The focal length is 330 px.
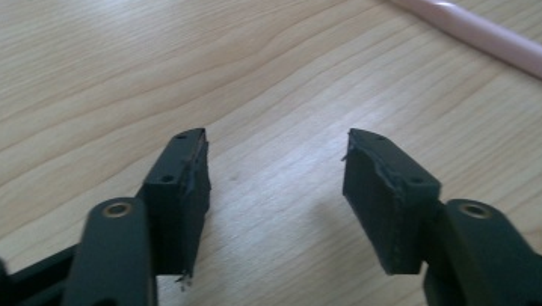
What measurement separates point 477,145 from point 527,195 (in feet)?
0.083

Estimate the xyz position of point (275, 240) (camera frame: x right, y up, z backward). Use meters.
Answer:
(0.001, -0.030, -0.112)

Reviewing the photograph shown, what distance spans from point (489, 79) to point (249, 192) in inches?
4.90

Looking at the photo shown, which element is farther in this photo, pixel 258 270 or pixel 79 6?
pixel 79 6

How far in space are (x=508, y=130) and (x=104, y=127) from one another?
0.167m

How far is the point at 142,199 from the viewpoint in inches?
2.86

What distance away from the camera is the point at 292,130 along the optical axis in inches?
5.24

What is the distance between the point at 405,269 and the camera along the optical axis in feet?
0.259

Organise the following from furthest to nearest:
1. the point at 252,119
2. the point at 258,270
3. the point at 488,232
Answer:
1. the point at 252,119
2. the point at 258,270
3. the point at 488,232

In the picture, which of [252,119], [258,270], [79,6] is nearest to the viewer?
[258,270]

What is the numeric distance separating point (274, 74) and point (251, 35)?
0.025 metres

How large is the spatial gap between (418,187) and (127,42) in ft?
0.446

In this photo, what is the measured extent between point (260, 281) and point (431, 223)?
56 mm

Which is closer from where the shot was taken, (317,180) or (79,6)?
(317,180)

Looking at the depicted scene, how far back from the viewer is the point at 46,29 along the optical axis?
0.482 ft

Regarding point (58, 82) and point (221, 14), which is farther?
point (221, 14)

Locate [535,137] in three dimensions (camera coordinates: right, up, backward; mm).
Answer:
(111, 6, -142)

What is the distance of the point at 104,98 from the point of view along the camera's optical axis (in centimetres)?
13.2

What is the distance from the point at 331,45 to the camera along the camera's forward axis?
0.157 meters

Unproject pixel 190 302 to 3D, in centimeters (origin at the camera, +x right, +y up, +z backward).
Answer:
(-2.5, -4.7, -10.1)

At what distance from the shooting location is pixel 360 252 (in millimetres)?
113

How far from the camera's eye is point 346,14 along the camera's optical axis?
16.8 cm

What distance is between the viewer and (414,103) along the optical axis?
145 mm
